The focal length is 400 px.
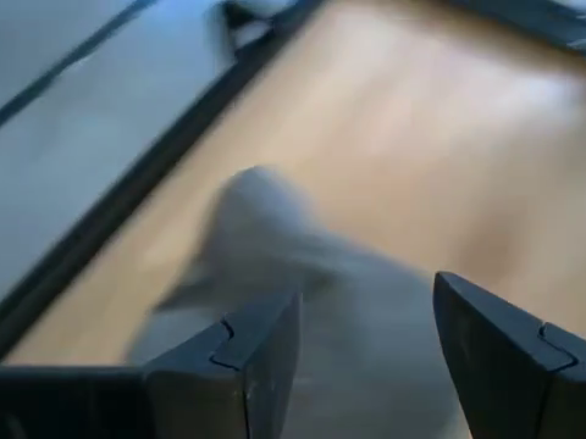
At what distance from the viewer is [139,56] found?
171.4cm

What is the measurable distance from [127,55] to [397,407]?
185.0 cm

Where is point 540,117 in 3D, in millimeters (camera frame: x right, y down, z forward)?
(248, -103, 372)

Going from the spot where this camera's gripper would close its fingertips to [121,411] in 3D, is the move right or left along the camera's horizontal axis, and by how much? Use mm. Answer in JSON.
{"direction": "left", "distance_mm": 37}

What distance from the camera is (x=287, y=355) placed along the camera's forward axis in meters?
0.09

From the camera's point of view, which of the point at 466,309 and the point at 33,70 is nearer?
the point at 466,309

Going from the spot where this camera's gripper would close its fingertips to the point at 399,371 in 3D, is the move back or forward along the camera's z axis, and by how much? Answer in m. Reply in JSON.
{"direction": "forward", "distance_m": 0.121}

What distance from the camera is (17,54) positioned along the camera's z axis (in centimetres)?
171.7

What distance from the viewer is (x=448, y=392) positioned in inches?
8.84

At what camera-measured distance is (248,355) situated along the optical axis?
0.203ft

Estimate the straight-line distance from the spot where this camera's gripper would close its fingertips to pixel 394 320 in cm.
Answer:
15.2

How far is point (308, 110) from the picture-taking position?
38.8cm

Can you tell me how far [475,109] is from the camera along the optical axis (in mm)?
381

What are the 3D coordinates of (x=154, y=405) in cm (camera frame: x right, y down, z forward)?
(-1.2, 1.6, 3.6)

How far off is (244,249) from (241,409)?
0.23 meters

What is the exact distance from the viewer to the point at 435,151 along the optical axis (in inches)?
14.07

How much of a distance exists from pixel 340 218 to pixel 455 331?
24.3cm

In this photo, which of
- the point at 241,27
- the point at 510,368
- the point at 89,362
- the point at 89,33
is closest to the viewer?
the point at 510,368

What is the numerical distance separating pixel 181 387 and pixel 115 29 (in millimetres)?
2112

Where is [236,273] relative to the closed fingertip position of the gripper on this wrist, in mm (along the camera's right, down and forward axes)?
(-61, 18, 175)

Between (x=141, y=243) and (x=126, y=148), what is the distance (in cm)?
126.5

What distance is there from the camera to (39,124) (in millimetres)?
1545

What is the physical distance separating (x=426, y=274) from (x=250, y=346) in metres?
0.26

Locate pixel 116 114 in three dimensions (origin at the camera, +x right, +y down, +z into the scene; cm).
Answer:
(-65.5, -39.6, 155.8)

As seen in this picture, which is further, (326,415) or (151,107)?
(151,107)

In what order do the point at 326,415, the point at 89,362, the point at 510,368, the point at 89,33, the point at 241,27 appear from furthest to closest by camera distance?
the point at 89,33
the point at 241,27
the point at 89,362
the point at 326,415
the point at 510,368

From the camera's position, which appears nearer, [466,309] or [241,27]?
[466,309]
